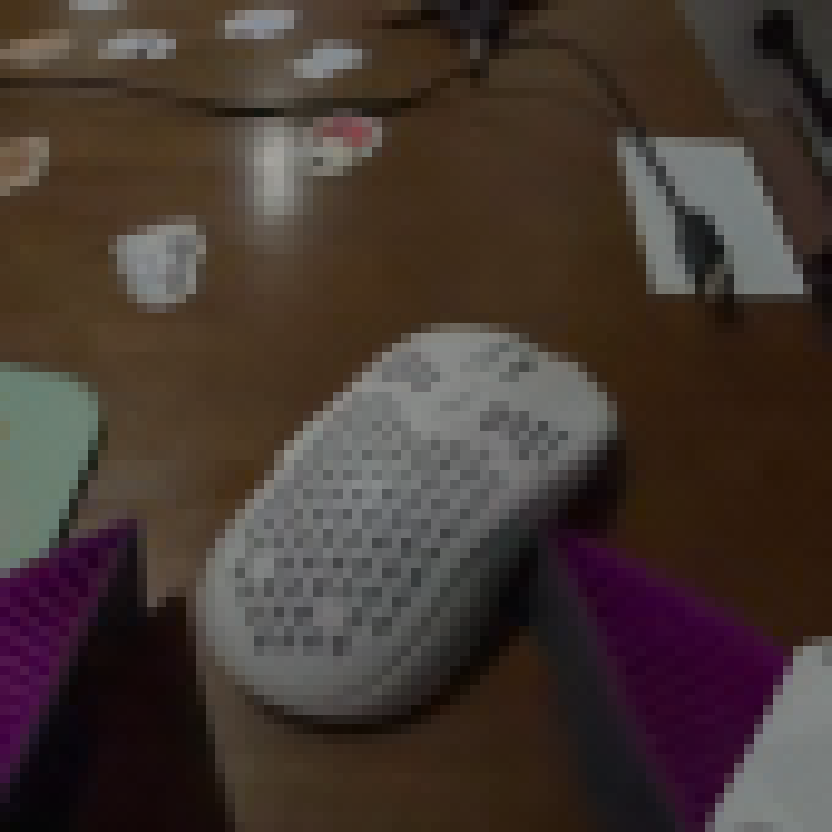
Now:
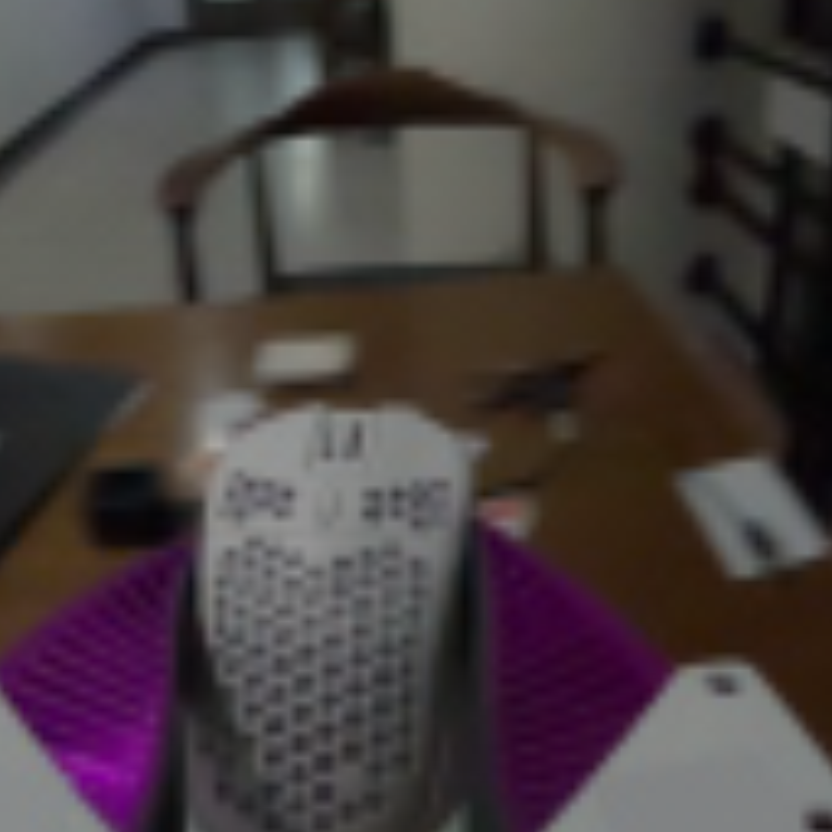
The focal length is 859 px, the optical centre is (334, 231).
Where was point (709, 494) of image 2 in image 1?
[655, 169]
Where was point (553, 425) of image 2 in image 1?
[467, 52]
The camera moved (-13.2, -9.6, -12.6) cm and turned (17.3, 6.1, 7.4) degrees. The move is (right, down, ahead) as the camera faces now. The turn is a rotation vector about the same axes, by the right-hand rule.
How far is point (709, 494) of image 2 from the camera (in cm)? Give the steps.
In image 1: (655, 169)
Lens distortion: too large to triangulate
Depth ≈ 47.2 cm
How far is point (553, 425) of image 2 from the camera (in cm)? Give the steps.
In image 1: (467, 52)
Lens distortion: too large to triangulate
Depth ≈ 56.1 cm
